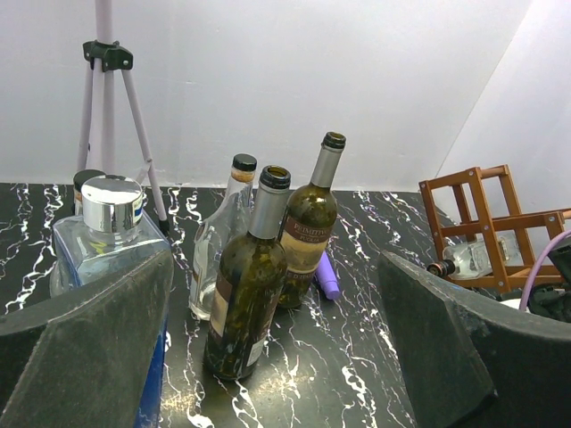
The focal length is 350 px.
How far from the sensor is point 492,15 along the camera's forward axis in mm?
828

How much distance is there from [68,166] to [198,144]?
0.267 m

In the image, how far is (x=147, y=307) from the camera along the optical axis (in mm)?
121

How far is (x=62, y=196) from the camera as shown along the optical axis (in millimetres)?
682

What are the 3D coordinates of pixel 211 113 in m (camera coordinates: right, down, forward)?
(-0.144, -0.222, 0.749)

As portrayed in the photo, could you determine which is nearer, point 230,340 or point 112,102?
point 230,340

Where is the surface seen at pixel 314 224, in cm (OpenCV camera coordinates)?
(4.9, 1.0, 48.1)

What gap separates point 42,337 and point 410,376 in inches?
4.11

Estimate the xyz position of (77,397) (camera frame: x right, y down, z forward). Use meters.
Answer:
(-0.046, 0.041, 0.079)

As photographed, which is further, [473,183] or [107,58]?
[473,183]

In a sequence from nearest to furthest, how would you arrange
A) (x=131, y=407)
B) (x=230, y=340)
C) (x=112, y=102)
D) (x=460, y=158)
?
1. (x=131, y=407)
2. (x=230, y=340)
3. (x=112, y=102)
4. (x=460, y=158)

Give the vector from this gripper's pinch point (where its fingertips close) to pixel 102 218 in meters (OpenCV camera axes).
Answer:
(-0.103, -0.017, 0.056)

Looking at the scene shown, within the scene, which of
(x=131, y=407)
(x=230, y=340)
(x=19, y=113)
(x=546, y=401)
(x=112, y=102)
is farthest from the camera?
(x=19, y=113)

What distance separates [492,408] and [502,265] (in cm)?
66.1

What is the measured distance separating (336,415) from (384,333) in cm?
18.2

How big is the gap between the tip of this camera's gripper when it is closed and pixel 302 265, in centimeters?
37.3

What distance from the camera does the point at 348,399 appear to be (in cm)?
46.8

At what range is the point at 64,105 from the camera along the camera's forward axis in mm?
640

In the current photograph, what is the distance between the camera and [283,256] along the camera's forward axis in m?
0.383

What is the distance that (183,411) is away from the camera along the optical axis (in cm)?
40.7

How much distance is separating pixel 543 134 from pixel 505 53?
245mm

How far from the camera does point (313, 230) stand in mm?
484

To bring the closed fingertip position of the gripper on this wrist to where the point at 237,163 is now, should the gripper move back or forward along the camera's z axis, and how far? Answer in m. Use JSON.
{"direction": "forward", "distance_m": 0.260}

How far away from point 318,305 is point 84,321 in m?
0.547

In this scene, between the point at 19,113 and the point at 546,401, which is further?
the point at 19,113

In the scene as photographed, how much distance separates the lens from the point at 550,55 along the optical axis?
79.9 centimetres

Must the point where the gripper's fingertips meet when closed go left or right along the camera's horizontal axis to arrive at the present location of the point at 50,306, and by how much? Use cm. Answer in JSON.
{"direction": "left", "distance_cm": 5.3}
